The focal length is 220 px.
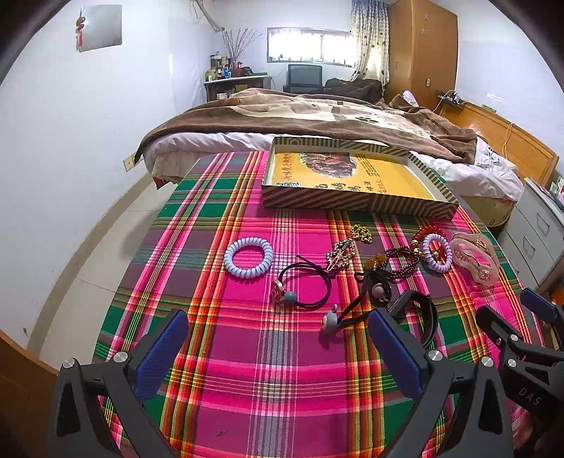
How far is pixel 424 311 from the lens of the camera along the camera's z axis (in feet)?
0.570

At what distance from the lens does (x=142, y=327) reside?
0.169 meters

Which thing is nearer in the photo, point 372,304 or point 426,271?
point 372,304

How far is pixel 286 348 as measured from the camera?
16.4 cm

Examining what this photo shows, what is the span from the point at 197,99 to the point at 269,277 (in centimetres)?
253.9

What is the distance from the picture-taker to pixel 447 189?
295 millimetres

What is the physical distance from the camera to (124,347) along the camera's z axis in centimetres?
15.1

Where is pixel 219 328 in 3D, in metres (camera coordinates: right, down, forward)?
(-0.052, 0.072, 0.175)

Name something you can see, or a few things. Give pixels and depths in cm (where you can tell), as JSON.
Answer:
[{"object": "white wall", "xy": [71, 159]}, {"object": "yellow floor", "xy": [356, 180], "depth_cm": 35.2}, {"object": "pale blue spiral hair tie", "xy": [249, 257]}, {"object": "metal clip", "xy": [340, 254], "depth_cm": 23.4}, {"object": "brown blanket", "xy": [317, 116], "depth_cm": 92.6}, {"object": "wardrobe", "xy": [423, 49]}]

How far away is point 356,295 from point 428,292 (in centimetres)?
9.0

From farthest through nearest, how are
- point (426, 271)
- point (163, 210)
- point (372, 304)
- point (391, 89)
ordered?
point (391, 89) > point (163, 210) > point (426, 271) > point (372, 304)

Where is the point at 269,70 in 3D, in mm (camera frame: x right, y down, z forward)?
(-127, -2259, 2110)

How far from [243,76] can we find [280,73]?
47.0 centimetres

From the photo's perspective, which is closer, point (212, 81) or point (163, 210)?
point (163, 210)

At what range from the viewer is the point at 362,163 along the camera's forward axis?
408 millimetres

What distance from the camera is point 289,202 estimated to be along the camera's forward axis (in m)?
0.291

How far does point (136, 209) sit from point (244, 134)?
995 mm

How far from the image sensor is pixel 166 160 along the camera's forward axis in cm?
70.0
